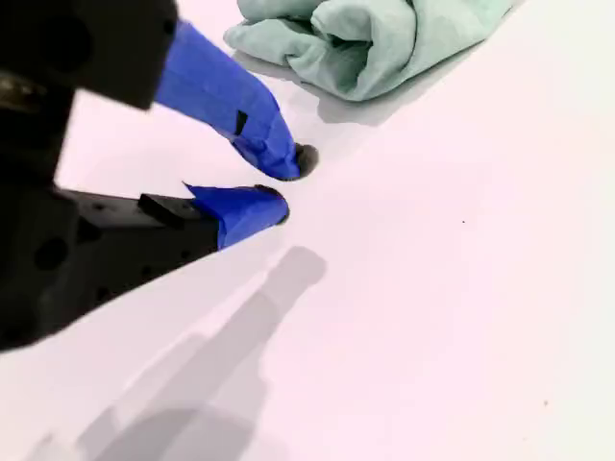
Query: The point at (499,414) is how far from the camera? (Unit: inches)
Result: 3.8
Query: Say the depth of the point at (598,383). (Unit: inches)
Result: 3.7
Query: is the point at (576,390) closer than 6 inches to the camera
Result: Yes
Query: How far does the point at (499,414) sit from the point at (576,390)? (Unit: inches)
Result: 0.7
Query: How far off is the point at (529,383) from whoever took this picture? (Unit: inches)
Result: 3.9
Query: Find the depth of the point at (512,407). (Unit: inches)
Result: 3.8
